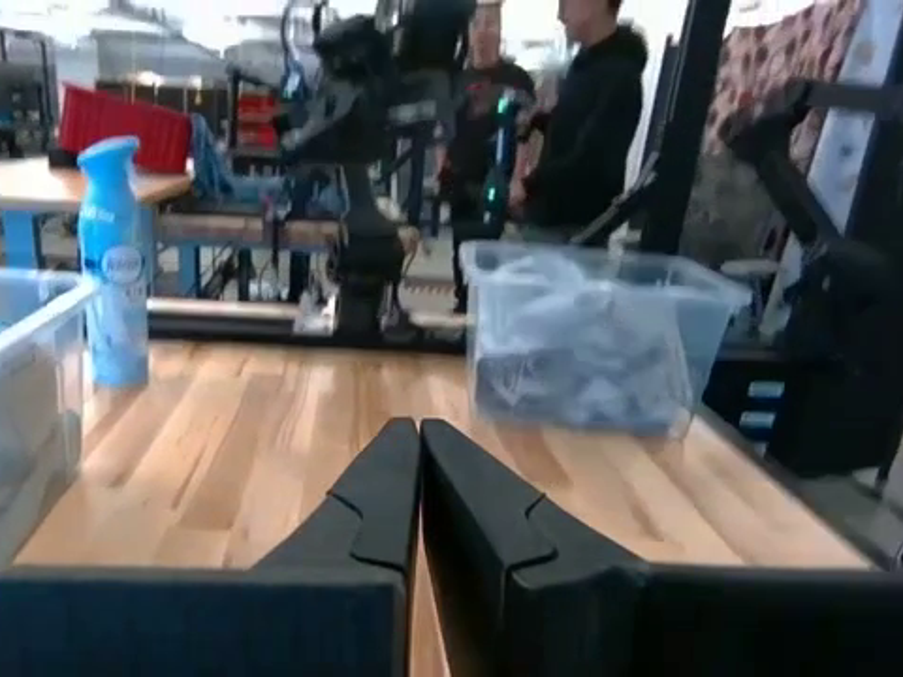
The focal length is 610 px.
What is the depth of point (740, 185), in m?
2.924
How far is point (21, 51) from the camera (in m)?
4.291
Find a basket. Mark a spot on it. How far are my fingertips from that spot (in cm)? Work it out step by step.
Where the fingertips would meet: at (423, 450), depth ≈ 11.0 cm
Basket: at (102, 115), depth ≈ 206.4 cm
Forward = object depth - fingertip depth = 206.4 - 11.0 = 195.4 cm
Right of the fingertips ≈ -91.3 cm
Down from the fingertips ≈ -79.7 cm
Straight-line distance = √(forward² + right² + down²) = √(195.4² + (-91.3)² + (-79.7)²) = 229.9 cm
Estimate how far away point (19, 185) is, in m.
1.685
